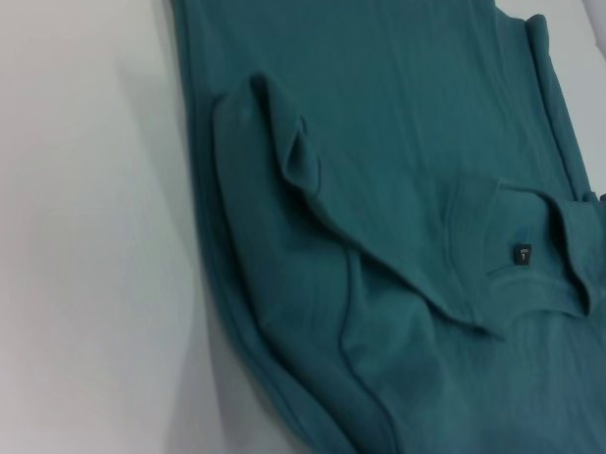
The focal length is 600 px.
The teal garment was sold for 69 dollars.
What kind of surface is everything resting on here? A plain, whitish surface
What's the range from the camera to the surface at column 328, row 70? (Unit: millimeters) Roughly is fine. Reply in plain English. Estimated at 339 millimetres.
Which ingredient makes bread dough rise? Yeast
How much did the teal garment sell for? 69 dollars
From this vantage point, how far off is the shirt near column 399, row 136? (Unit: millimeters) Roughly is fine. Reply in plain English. Around 369 millimetres.
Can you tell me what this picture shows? A rumpled, partly folded teal garment with a small black label lies on a plain pale surface.
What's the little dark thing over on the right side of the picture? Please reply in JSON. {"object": "small black tag or label"}
